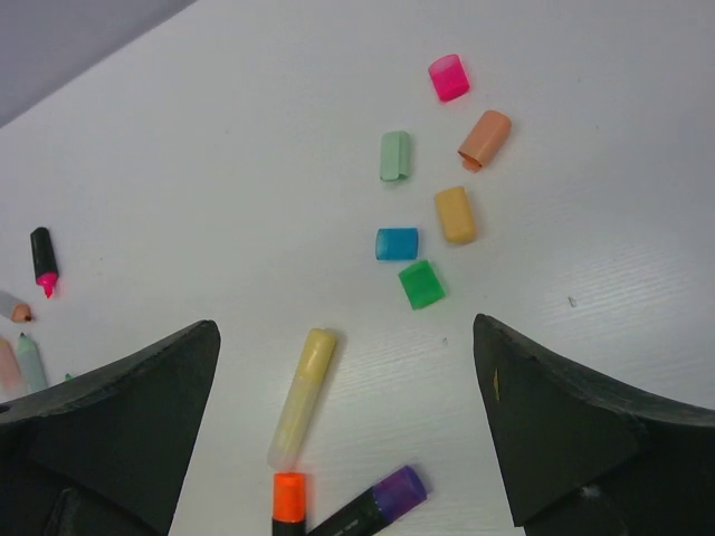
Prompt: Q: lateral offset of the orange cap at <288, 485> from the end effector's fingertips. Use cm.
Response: 5.0 centimetres left

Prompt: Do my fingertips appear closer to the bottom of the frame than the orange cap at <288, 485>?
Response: no

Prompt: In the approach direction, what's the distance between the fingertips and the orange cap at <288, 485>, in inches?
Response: 0.4 inches

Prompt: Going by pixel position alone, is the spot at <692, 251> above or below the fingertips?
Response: above

